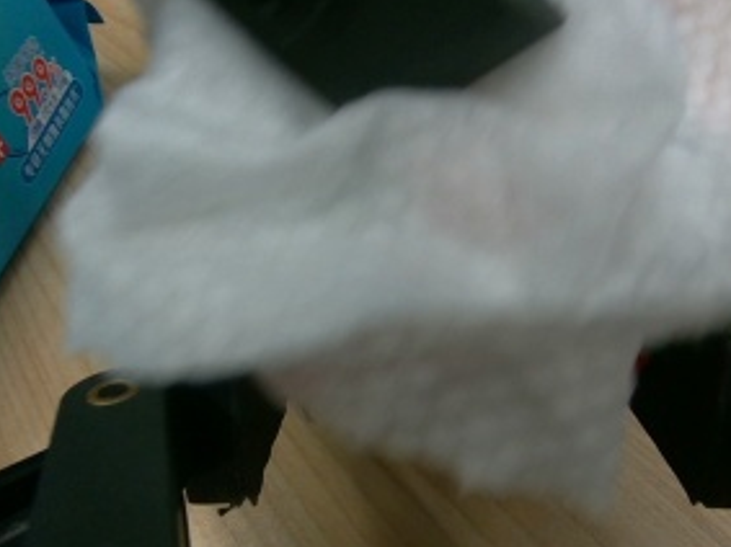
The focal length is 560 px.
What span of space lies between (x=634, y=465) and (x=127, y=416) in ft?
0.36

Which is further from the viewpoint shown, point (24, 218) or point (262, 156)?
point (24, 218)

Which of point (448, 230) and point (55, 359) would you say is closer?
point (448, 230)

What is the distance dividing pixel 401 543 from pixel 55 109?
151 mm

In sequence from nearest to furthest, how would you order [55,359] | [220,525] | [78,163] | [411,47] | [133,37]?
[411,47], [220,525], [55,359], [78,163], [133,37]

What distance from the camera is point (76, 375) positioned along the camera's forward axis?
140mm

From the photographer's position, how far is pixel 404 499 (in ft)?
0.40

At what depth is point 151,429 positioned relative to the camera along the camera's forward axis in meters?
0.06

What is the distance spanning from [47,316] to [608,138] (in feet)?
0.48

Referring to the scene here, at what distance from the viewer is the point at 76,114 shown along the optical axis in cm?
17.5

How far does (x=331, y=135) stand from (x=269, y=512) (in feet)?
0.31

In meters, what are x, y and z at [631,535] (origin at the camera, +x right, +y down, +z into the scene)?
(0.056, 0.055, 0.115)

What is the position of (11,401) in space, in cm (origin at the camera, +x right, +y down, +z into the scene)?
(-8.3, 3.0, 13.6)

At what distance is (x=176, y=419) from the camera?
0.226ft

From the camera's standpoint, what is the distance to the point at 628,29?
0.05 m

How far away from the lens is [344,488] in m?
0.12

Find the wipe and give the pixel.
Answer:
(393, 238)

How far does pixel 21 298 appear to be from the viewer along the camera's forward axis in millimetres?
153
